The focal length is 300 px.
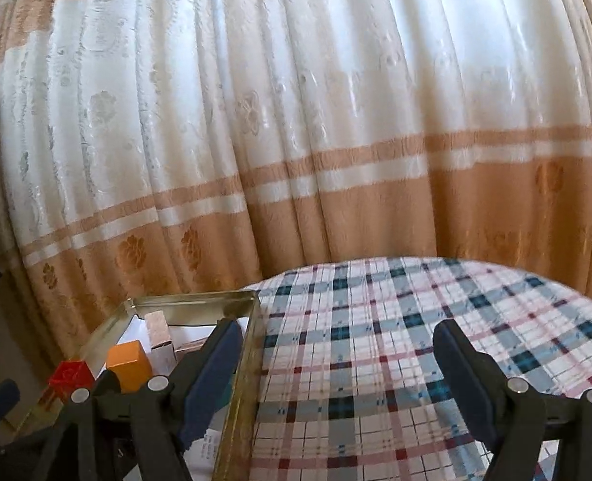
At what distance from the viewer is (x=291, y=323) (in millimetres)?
359

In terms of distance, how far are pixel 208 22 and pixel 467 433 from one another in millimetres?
661

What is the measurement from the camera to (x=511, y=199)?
49.3 centimetres

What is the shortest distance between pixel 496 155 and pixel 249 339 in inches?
21.72

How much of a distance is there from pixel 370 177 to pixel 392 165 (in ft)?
0.14

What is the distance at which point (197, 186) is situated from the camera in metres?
0.59

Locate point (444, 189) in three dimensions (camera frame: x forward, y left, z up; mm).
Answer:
(477, -260, 91)

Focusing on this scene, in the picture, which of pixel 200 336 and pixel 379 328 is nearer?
pixel 379 328

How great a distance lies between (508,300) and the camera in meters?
0.27

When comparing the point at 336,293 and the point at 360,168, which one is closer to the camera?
the point at 336,293

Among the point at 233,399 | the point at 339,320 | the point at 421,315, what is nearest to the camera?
the point at 233,399

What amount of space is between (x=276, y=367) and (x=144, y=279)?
19.45 inches

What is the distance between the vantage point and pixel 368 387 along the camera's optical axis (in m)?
0.23

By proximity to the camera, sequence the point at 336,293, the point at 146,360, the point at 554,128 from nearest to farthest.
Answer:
1. the point at 146,360
2. the point at 336,293
3. the point at 554,128

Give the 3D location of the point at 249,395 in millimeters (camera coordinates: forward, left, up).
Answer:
(224, 42, -128)

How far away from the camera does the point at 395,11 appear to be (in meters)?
0.41

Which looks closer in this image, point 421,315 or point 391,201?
point 421,315

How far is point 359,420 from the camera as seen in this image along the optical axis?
7.82 inches

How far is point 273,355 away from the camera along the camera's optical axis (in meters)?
0.30

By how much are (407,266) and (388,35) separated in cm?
36.3

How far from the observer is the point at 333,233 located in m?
0.51

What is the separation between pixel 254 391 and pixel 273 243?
0.34 metres

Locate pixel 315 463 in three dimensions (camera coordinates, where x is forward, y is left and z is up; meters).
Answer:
(0.168, -0.008, -0.157)
